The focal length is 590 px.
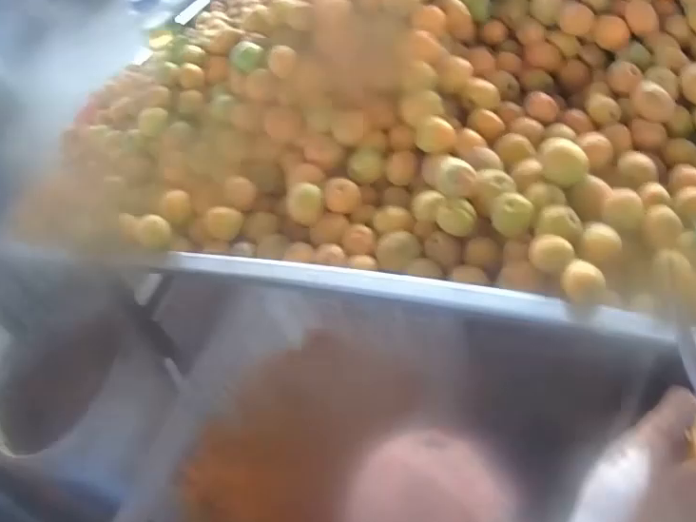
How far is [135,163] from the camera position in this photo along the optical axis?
2.786 ft

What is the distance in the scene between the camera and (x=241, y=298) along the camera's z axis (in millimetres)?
1002

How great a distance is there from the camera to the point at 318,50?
2.737ft

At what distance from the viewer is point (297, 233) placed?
72.3 cm

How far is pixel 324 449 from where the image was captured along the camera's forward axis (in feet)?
2.754

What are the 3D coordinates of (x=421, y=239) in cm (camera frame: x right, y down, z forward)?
(8.0, -2.4, 64.3)

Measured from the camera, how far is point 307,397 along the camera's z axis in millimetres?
888

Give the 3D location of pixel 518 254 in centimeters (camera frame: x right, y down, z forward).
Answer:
(17.9, -1.1, 60.2)

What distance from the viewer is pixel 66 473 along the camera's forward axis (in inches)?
30.87

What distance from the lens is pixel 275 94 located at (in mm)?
829

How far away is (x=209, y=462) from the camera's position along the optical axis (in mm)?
819
